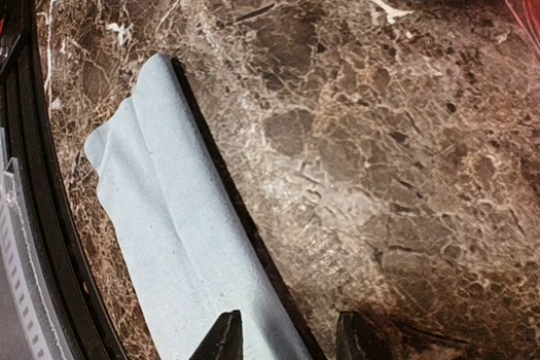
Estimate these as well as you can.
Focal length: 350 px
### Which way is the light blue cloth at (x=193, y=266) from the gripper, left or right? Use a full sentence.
Relative to the gripper, the light blue cloth at (x=193, y=266) is on the left.

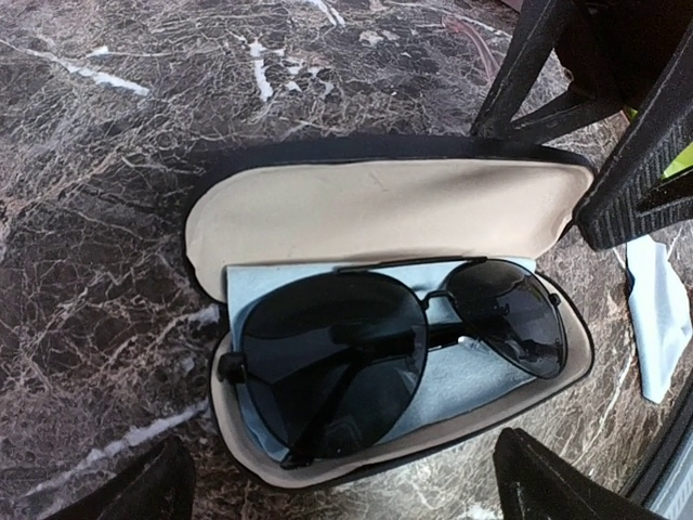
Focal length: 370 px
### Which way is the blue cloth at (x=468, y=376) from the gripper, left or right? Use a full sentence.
Relative to the gripper, the blue cloth at (x=468, y=376) is on the right.

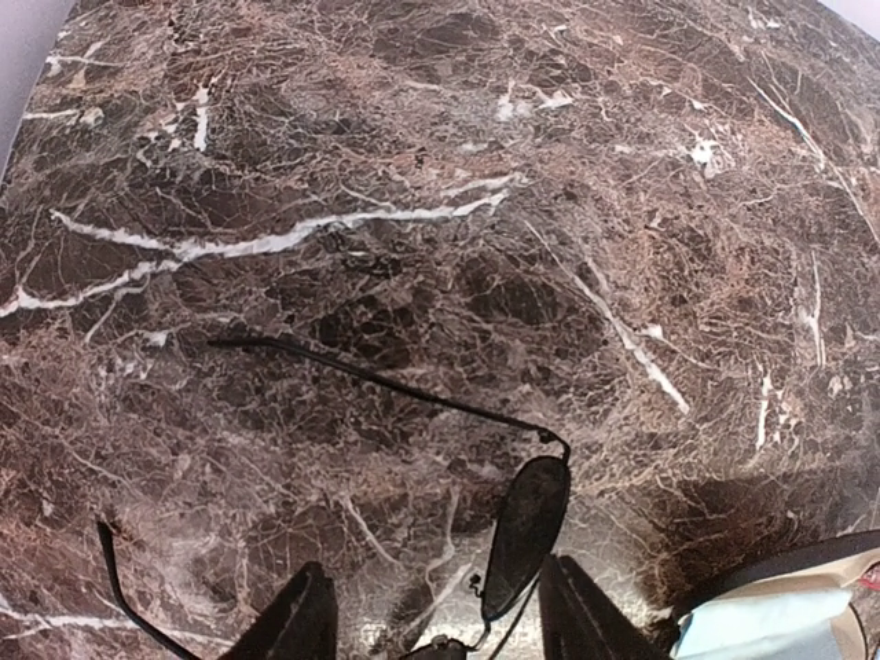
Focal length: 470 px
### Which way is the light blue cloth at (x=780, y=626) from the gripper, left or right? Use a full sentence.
Relative to the gripper, the light blue cloth at (x=780, y=626) is on the right.

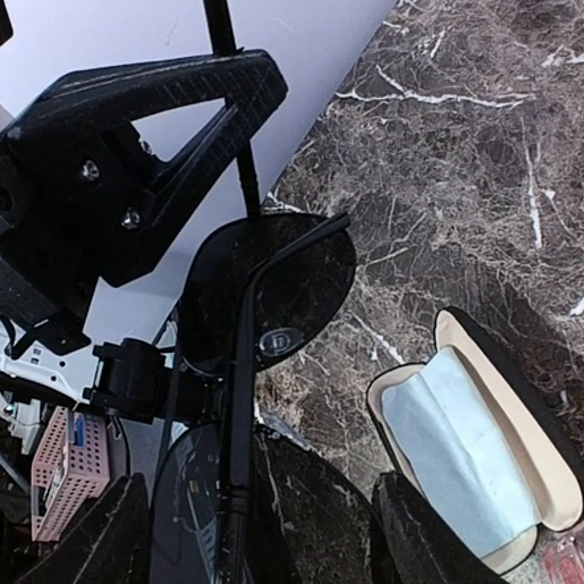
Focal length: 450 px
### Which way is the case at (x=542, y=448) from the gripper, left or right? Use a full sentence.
Relative to the gripper, the case at (x=542, y=448) is on the right.

